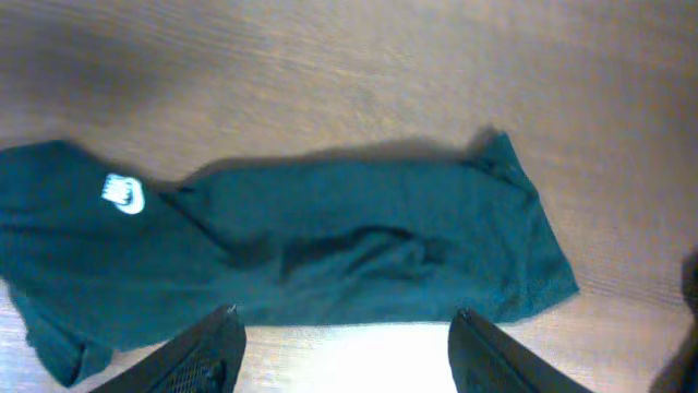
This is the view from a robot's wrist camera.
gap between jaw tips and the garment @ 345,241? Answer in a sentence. The distance from the fingertips to the garment @ 345,241 is 8.1 inches.
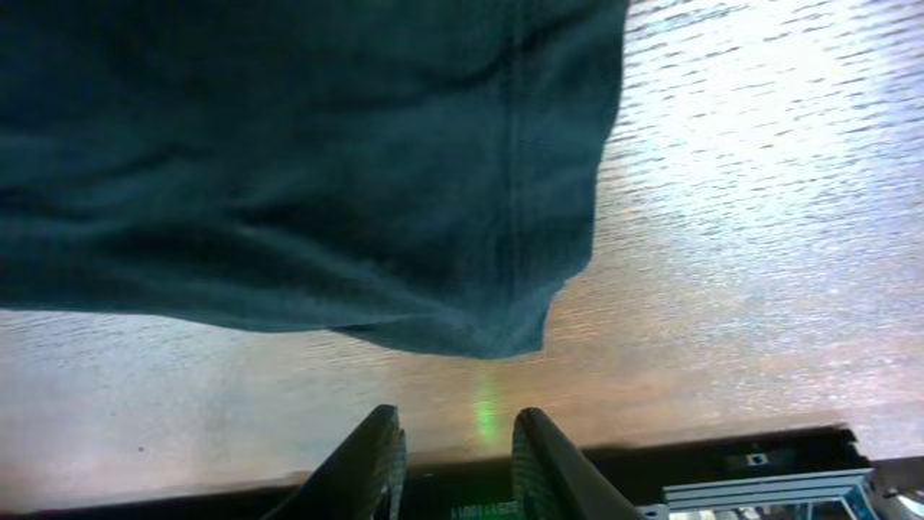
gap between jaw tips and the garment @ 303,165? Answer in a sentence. The distance from the fingertips to the garment @ 303,165 is 2.9 inches.
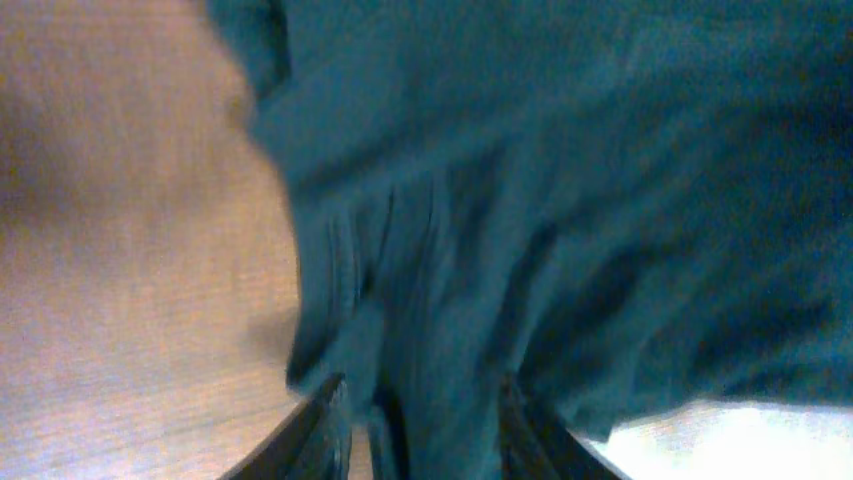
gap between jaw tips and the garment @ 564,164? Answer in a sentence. The distance from the fingertips to the garment @ 564,164 is 5.5 inches.
